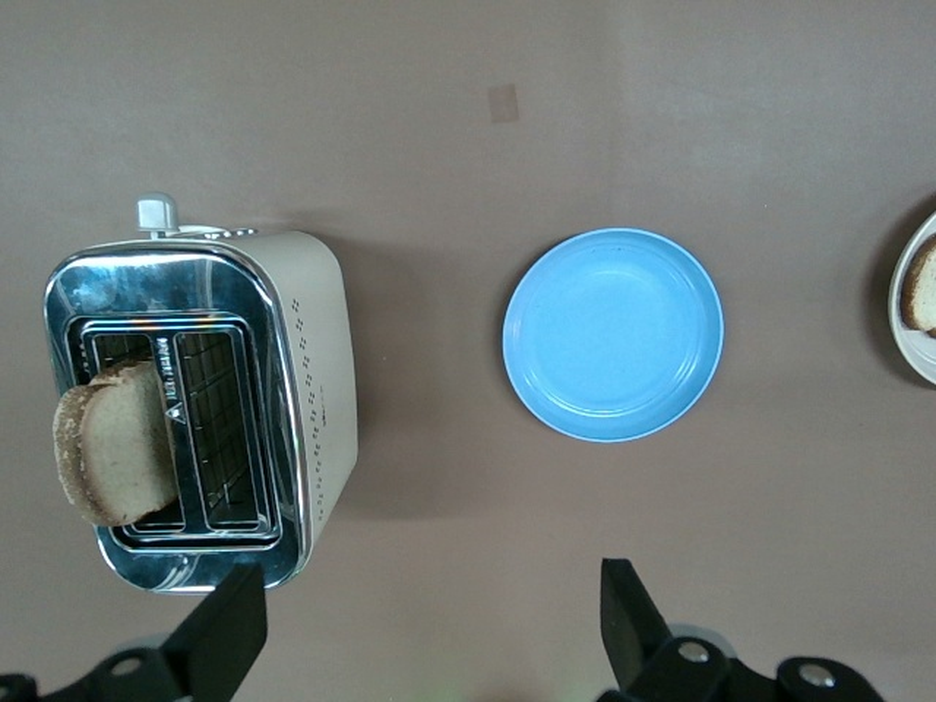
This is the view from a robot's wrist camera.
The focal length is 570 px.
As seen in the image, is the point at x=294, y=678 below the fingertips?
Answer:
Yes.
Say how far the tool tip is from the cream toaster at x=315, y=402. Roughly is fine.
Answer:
27 centimetres.
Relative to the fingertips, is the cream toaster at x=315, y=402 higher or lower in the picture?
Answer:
Higher.
